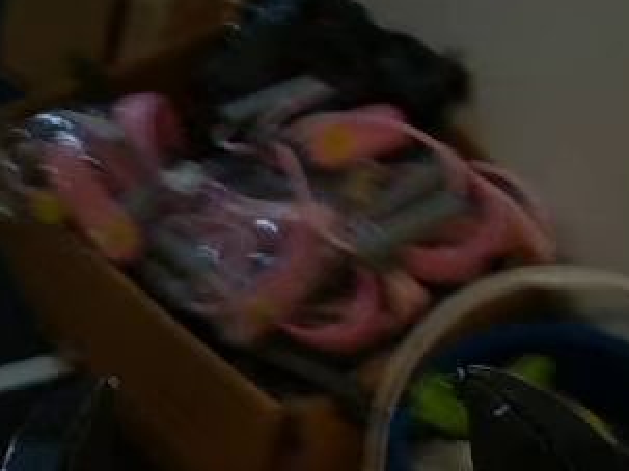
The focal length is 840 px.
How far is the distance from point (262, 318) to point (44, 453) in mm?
642

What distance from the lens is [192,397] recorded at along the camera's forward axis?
0.763 metres

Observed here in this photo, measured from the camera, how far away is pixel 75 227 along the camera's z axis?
803 mm

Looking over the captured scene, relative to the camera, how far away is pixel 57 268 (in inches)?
33.22

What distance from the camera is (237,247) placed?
0.770 m

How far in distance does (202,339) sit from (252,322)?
0.057 m

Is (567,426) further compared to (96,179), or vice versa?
(96,179)

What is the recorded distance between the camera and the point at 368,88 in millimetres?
915

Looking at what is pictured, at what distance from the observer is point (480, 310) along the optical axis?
29.43 inches

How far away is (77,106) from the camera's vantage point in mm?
946

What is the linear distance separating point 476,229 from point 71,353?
0.527 metres

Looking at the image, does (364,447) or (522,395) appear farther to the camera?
(364,447)

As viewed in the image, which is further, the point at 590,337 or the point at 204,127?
the point at 204,127

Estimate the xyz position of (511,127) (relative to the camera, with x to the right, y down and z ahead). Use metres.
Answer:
(0.200, -0.109, 0.904)

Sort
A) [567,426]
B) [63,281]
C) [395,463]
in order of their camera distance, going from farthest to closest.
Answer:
[63,281] → [395,463] → [567,426]

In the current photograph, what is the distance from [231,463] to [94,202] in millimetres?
270

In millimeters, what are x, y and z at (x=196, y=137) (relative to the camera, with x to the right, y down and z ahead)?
(-129, -106, 926)

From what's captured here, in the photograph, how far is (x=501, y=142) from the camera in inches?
36.30

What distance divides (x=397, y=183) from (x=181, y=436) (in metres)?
0.319

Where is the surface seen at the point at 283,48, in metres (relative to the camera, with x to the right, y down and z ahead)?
(-0.035, -0.203, 0.942)

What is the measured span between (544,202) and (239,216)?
311 millimetres

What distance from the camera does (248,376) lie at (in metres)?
0.722

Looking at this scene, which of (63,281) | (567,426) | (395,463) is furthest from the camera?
(63,281)
